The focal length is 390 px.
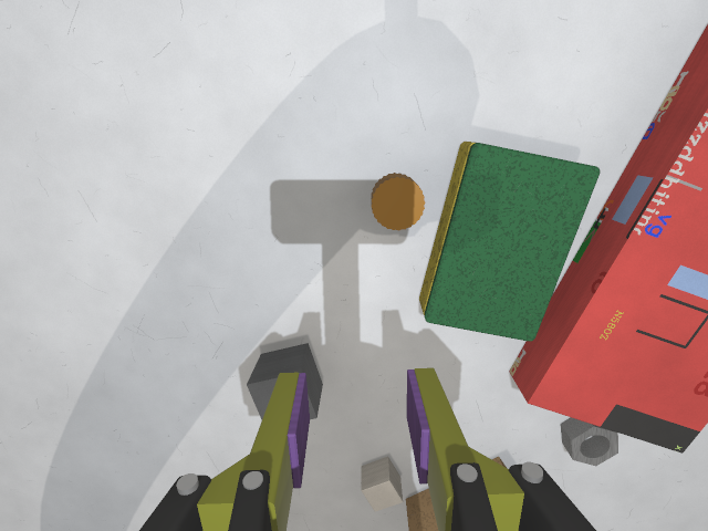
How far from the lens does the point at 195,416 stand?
0.997 ft

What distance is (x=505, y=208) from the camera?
0.21 m

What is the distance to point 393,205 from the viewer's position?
22.1 cm

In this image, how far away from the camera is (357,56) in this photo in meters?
0.22

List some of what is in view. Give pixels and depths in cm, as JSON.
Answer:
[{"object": "block", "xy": [284, 363], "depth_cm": 26.1}, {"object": "sponge", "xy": [503, 239], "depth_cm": 21.7}, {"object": "box", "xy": [637, 290], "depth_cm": 22.0}, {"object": "cap", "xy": [397, 201], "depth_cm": 22.1}, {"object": "nut", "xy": [592, 446], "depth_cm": 29.2}]

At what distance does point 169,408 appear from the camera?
0.991ft

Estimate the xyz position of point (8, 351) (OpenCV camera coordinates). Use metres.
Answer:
(-0.257, 0.064, 0.289)

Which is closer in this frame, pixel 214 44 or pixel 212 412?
pixel 214 44

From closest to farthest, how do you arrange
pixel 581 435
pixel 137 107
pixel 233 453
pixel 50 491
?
pixel 137 107, pixel 581 435, pixel 233 453, pixel 50 491

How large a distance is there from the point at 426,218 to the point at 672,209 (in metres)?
0.13

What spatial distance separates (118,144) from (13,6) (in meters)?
0.09

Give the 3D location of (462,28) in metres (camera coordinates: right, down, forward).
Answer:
(0.059, -0.129, 0.212)

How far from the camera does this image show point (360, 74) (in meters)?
0.22

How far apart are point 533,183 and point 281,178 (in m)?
0.14

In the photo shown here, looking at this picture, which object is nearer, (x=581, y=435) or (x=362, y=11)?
(x=362, y=11)

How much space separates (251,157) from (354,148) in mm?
63

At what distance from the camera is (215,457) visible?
317 millimetres

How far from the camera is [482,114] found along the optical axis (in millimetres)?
226
